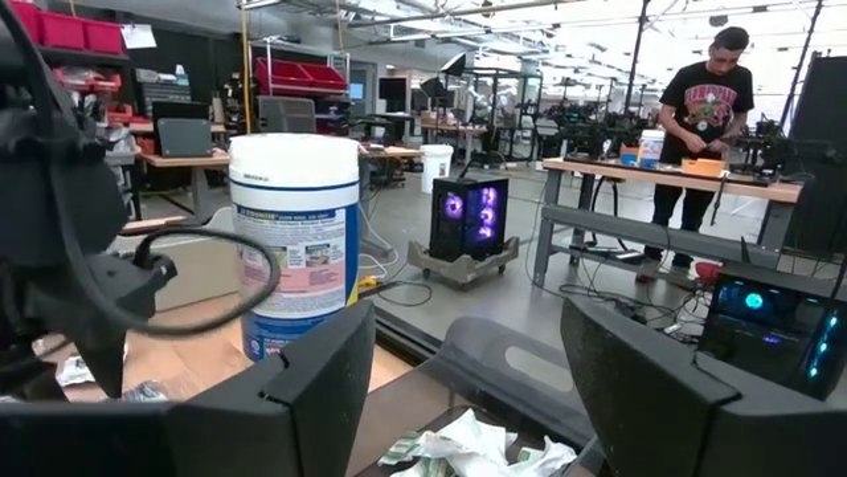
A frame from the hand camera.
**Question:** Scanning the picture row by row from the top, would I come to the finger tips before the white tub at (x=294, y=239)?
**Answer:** No.

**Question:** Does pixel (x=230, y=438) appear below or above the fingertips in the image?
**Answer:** Below.

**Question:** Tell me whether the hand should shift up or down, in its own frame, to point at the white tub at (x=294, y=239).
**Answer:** Down.

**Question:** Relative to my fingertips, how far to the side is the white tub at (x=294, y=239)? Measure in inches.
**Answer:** Left by 4.6 inches.

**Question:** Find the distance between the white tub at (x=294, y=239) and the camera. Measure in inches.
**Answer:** Approx. 13.9 inches.

